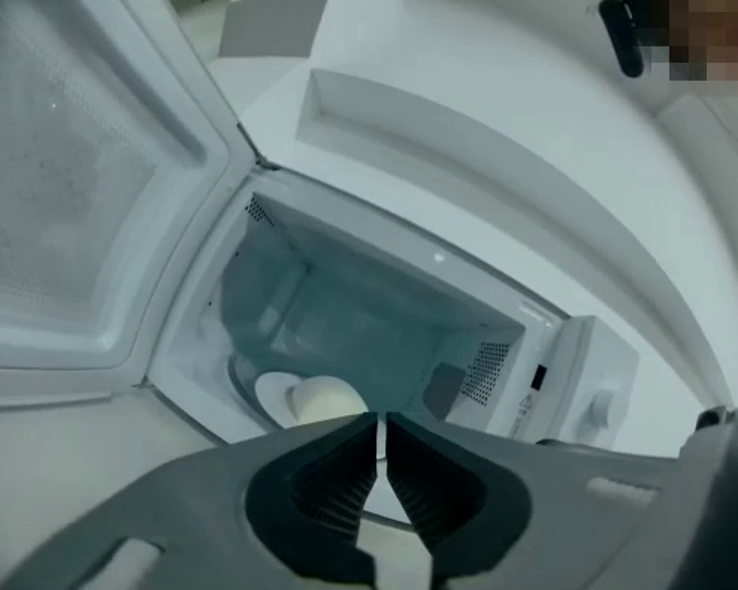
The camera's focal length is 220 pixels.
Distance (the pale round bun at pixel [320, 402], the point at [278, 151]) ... 68 cm
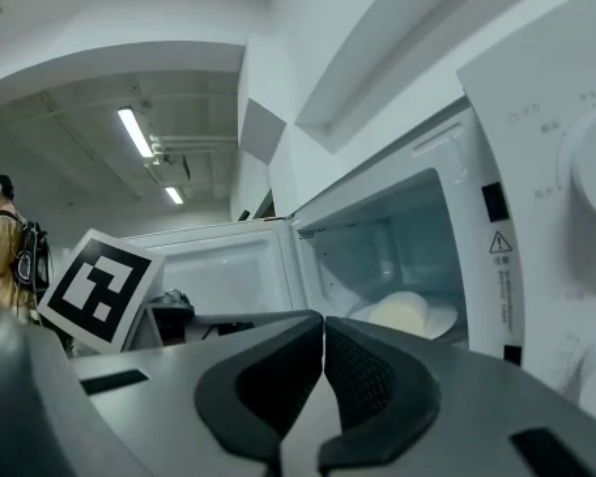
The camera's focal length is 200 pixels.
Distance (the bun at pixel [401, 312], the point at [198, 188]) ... 547 cm
